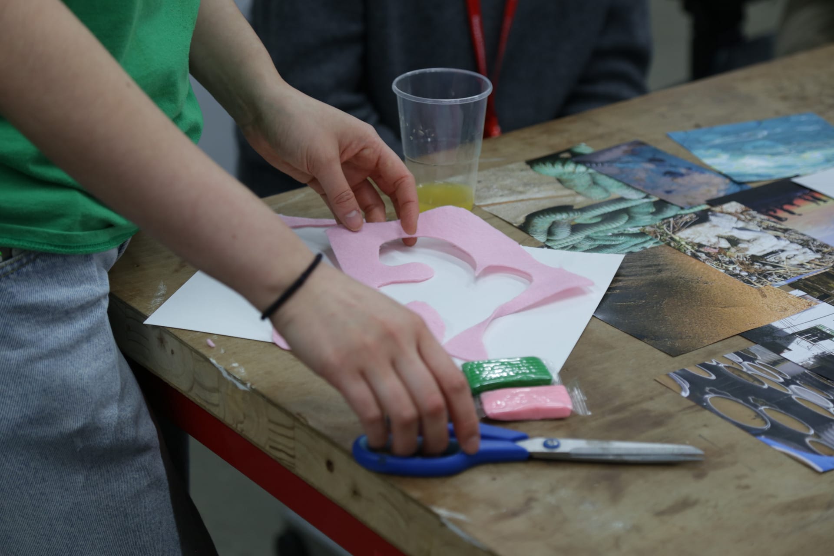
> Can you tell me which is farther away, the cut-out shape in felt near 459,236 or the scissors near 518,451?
The cut-out shape in felt.
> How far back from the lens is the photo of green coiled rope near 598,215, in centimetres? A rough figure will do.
90 cm.
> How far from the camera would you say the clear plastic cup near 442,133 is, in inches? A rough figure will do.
36 in.
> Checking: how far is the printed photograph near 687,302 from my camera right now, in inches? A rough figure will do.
31 in.
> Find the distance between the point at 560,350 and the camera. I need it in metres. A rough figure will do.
0.74 m.
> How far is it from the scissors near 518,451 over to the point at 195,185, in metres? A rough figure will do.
0.23 m.
